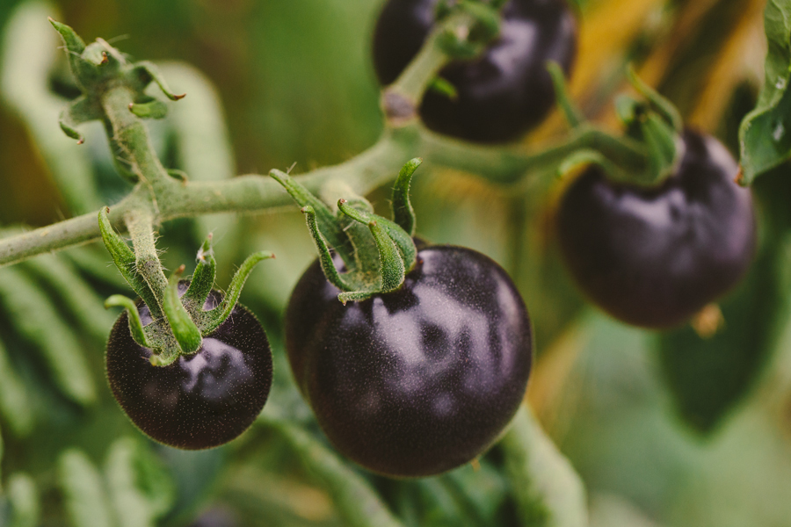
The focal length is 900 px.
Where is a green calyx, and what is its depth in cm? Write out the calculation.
Pixel: (168, 302)
Edge pixels: (105, 244), (226, 318)
Apparent size = √((226 - 105)² + (318 - 244)²) = 142 px
Actual size ≈ 2.3 cm
Depth = focal length · actual size / apparent size = 900 · 2.3 / 142 = 14.6 cm
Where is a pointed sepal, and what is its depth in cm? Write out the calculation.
Pixel: (126, 263)
Edge pixels: (98, 213), (158, 317)
Apparent size = √((158 - 98)² + (317 - 213)²) = 120 px
Actual size ≈ 1.9 cm
Depth = focal length · actual size / apparent size = 900 · 1.9 / 120 = 14.2 cm
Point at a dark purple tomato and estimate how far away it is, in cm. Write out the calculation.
Pixel: (414, 362)
Edge pixels: (300, 386), (530, 337)
Apparent size = √((530 - 300)² + (386 - 337)²) = 235 px
Actual size ≈ 4.3 cm
Depth = focal length · actual size / apparent size = 900 · 4.3 / 235 = 16.5 cm
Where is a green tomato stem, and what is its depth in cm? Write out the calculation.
Pixel: (146, 252)
Edge pixels: (134, 208), (160, 306)
Apparent size = √((160 - 134)² + (306 - 208)²) = 101 px
Actual size ≈ 1.7 cm
Depth = focal length · actual size / apparent size = 900 · 1.7 / 101 = 15.1 cm
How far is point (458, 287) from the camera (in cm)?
16.5
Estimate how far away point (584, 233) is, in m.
0.222
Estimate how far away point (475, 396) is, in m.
0.163
